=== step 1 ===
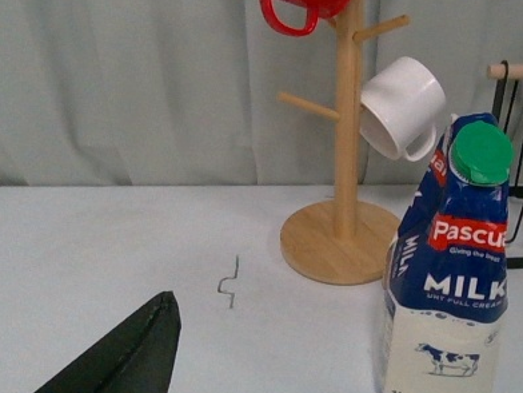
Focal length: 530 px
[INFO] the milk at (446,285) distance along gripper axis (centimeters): 13.9
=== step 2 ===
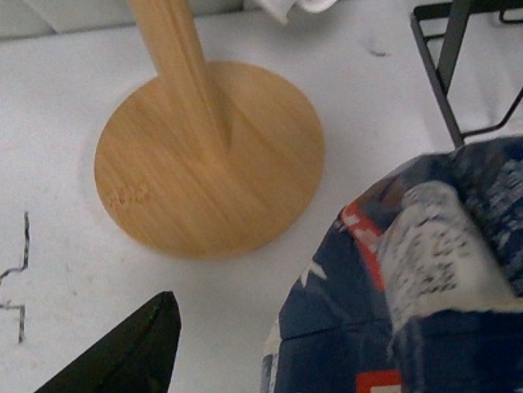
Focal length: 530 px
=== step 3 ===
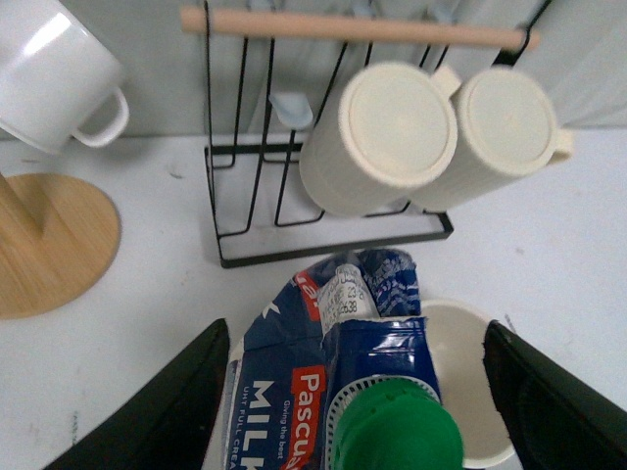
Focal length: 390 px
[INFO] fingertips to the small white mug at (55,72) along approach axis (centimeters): 13.8
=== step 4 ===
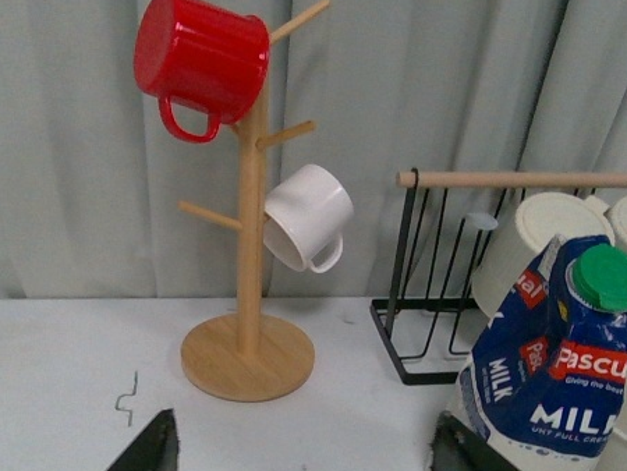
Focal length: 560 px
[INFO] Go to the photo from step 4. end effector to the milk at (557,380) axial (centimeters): 13.2
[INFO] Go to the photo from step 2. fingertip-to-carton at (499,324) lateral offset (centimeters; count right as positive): +0.7
